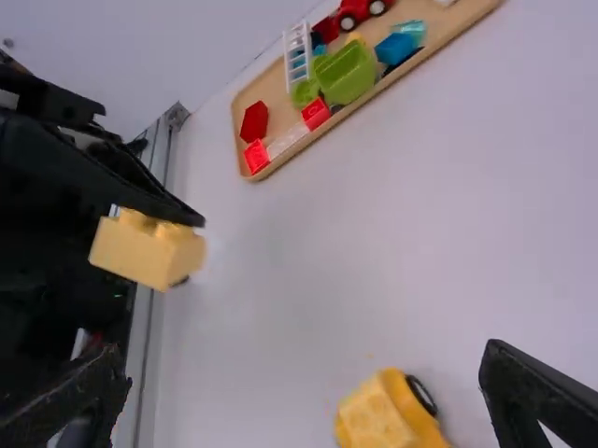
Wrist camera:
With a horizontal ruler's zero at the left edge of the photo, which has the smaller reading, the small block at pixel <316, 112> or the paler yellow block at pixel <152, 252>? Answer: the paler yellow block
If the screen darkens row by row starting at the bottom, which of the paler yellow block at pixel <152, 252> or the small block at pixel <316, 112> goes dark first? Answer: the paler yellow block
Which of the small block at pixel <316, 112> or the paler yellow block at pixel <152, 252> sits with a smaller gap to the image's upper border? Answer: the small block
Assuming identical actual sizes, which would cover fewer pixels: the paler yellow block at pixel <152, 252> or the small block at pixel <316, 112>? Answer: the small block
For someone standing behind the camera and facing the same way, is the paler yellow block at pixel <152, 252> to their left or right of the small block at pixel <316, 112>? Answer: left
